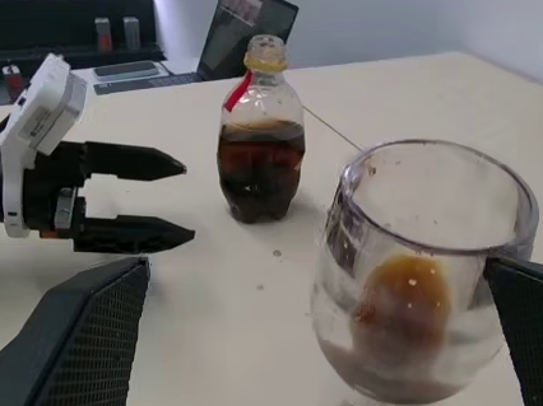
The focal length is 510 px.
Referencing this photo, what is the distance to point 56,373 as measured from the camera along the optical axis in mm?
61

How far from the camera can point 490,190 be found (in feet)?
0.550

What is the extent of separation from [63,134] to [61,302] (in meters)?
0.233

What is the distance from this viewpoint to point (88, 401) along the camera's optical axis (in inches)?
2.74

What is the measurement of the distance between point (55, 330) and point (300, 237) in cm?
33.9

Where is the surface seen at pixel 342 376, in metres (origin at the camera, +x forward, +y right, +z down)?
(0.183, 0.026, 0.064)

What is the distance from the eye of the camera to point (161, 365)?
0.953 ft

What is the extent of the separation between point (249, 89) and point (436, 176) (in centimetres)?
21.5

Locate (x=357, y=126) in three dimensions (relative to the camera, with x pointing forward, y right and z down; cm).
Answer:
(58.3, 10.0, -8.9)

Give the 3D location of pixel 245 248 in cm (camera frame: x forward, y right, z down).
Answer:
(38.8, -2.0, 3.5)

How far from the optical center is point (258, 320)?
326 millimetres

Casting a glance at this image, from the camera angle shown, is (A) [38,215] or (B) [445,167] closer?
(B) [445,167]

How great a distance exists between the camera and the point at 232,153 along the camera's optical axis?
378 mm

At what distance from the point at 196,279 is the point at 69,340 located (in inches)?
11.54

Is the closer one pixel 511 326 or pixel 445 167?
pixel 511 326

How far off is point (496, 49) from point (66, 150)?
27.50 inches

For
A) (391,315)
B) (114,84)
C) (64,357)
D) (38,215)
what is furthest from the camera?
(114,84)

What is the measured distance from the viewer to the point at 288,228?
410mm

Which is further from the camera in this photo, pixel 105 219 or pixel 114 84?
pixel 114 84

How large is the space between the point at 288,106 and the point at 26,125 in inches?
7.10

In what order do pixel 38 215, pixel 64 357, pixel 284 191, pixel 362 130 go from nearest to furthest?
1. pixel 64 357
2. pixel 38 215
3. pixel 284 191
4. pixel 362 130

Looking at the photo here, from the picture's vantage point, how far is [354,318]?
0.162 meters

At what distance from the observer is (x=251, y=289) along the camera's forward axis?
0.350 meters
